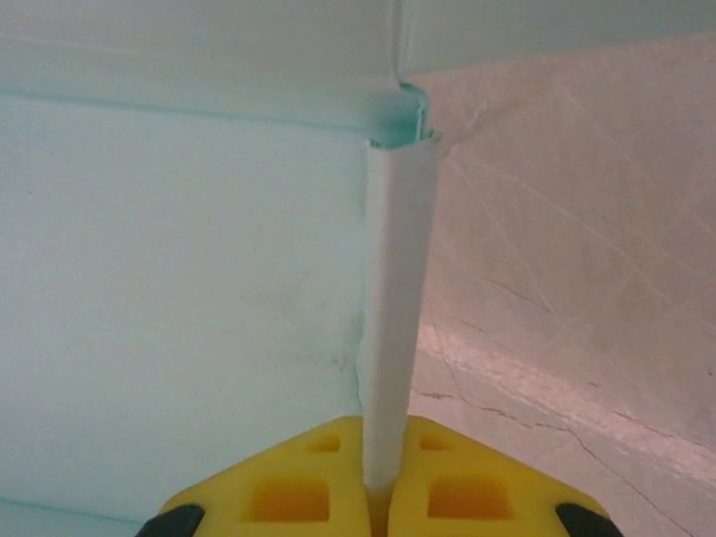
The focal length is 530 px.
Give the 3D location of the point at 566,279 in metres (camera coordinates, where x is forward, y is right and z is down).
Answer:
(0.145, 0.058, 0.003)

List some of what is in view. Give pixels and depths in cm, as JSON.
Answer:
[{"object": "box", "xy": [147, 301], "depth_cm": 12.5}]

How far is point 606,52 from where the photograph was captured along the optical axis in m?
0.125

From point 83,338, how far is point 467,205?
11.1 cm

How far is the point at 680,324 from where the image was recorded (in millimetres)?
129

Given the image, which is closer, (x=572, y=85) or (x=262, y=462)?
(x=262, y=462)

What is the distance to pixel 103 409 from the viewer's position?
133 millimetres

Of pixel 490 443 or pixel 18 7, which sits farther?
pixel 490 443

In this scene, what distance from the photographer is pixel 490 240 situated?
15.7 centimetres

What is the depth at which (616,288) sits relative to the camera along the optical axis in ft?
0.448

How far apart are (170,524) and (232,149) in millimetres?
75

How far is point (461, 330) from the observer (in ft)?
0.561

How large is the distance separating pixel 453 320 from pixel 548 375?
3.4 centimetres

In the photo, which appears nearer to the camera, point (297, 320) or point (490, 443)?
point (297, 320)

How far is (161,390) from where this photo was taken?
12.9 cm

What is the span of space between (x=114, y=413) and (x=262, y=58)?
9.3cm

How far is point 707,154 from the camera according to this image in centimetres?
11.7

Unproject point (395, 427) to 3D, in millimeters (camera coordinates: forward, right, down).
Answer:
(70, 5, 21)
